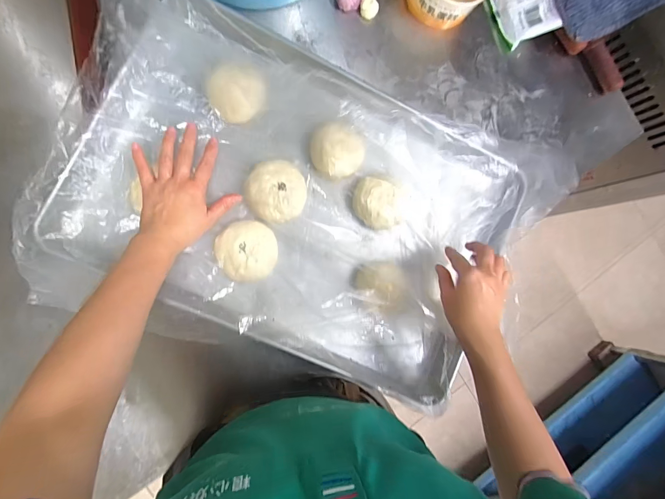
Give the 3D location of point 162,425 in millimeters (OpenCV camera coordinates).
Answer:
(-240, 249, 491)

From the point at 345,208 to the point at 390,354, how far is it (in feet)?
0.78

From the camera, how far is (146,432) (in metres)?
0.48

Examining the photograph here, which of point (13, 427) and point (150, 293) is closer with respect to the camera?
point (13, 427)

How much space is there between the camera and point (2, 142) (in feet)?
1.54

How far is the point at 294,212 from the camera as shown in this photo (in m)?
0.51

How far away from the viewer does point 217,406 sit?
0.52 m

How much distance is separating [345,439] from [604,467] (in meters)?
1.54

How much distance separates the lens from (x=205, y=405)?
1.680 ft

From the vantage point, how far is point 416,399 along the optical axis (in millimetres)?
492

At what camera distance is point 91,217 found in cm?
44.4

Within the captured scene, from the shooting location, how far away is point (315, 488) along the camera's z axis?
8.15 inches

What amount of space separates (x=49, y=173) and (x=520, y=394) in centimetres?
62.2

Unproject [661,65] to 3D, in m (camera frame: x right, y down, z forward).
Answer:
(0.648, -0.362, 0.684)

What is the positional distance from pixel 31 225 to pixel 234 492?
0.41 m

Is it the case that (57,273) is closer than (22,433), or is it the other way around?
(22,433)

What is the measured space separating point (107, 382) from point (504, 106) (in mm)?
696

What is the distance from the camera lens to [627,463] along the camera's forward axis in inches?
45.59

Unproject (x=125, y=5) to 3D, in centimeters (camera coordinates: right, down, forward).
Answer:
(-24.7, -29.1, 41.3)

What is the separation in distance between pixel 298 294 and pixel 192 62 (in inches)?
14.20

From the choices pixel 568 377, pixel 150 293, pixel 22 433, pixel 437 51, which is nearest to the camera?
pixel 22 433

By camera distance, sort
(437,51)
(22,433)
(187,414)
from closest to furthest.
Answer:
1. (22,433)
2. (187,414)
3. (437,51)

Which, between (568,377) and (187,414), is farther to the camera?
(568,377)
